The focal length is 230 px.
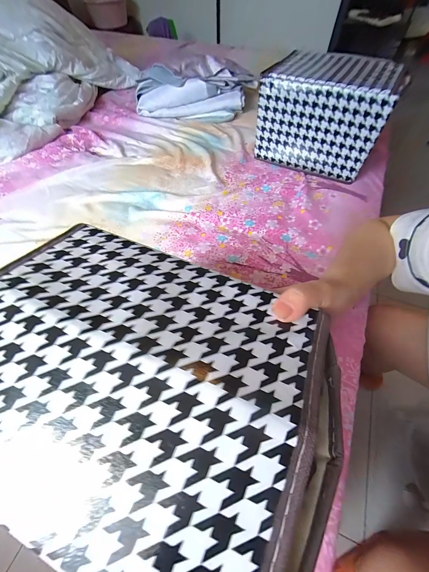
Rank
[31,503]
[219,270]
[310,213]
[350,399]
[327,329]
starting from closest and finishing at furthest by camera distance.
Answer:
[31,503], [327,329], [350,399], [219,270], [310,213]

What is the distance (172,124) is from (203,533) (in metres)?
0.896

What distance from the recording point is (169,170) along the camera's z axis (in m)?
0.591

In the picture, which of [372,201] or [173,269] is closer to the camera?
[173,269]

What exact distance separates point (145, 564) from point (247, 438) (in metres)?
0.070

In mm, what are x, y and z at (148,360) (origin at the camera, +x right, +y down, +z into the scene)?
(-41, 46, 141)

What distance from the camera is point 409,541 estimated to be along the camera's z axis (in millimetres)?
564

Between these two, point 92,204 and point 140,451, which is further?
point 92,204

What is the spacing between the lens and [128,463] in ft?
0.396

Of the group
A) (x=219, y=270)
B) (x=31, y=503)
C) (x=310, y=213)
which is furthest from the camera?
(x=310, y=213)

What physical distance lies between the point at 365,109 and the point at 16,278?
61.9 centimetres

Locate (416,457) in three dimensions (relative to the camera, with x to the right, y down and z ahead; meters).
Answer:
(0.567, 0.483, 0.647)

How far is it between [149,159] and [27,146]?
0.349 metres

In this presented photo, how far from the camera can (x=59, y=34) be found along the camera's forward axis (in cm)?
80.6

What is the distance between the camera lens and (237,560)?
0.104 m

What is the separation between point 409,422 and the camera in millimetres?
679

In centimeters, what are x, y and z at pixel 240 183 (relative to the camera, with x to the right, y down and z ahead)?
(6.3, -24.4, 54.7)

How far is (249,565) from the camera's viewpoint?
0.339 feet

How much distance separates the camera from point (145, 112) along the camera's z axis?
0.752 metres

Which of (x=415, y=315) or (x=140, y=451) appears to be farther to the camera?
(x=415, y=315)

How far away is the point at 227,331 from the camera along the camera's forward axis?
16.3cm

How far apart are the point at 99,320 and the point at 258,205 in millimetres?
432

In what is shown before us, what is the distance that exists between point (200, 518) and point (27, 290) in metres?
0.182
